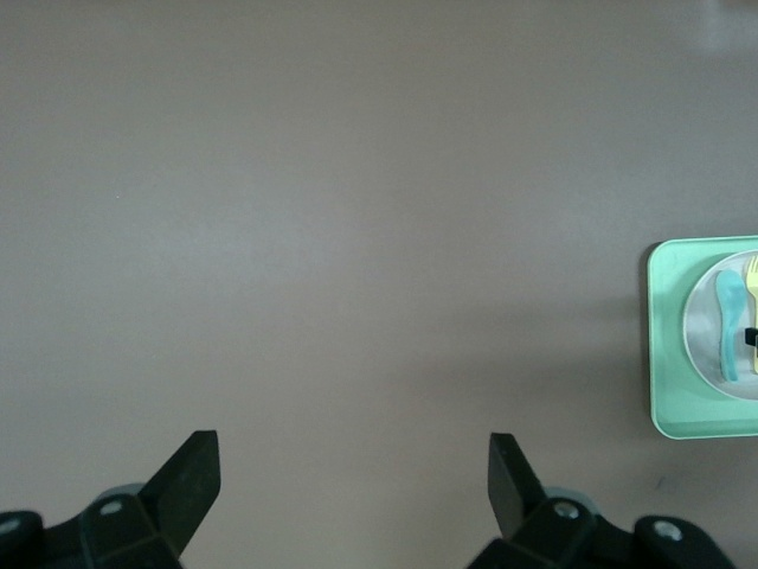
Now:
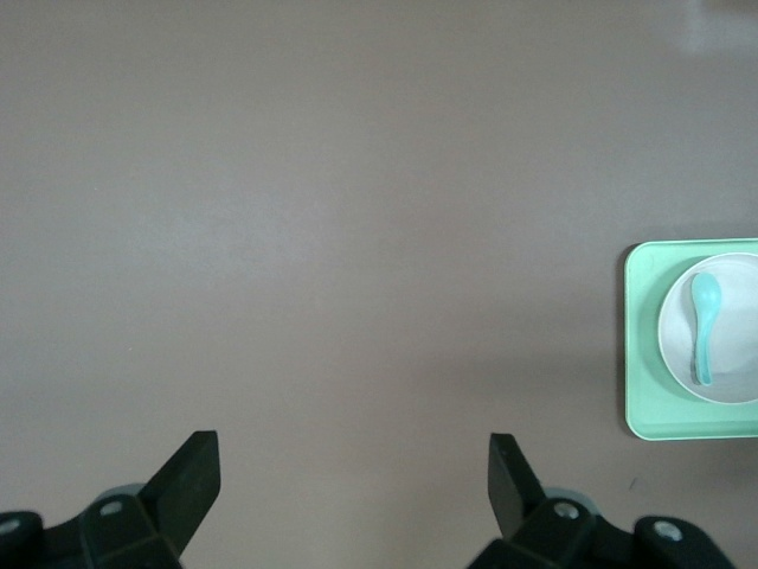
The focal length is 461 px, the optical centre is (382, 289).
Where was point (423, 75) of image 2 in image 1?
[442, 78]
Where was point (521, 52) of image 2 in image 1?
[540, 54]
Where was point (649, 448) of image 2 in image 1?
[677, 447]
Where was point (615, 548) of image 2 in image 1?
on the gripper
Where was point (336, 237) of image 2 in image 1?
[359, 241]
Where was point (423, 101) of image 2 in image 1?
[443, 104]
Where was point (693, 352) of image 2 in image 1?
[718, 350]
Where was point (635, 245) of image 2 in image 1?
[657, 244]
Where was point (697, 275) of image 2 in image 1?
[720, 273]
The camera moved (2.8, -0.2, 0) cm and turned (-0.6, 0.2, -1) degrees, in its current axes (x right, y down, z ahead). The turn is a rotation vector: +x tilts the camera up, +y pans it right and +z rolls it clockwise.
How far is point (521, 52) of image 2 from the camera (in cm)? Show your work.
In image 1: (540, 54)
Lens distortion: small
Corrected for the turn = (540, 54) rotated by (0.6, -0.2, 1) degrees = (543, 51)
Shift in x = 543 - 521 = 22 px
Pixels from centre = 543 - 382 = 161 px
Depth = (focal length * move right - pixels from centre * move ahead) / shift = (461 * 2.8 - 161 * 0) / 22 = (1290.8 - 0) / 22 = 1290.8 / 22 = 58.7 cm
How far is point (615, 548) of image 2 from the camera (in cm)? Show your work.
In image 1: it moves with the camera, so can't triangulate
Estimated depth ~ 9.9 cm
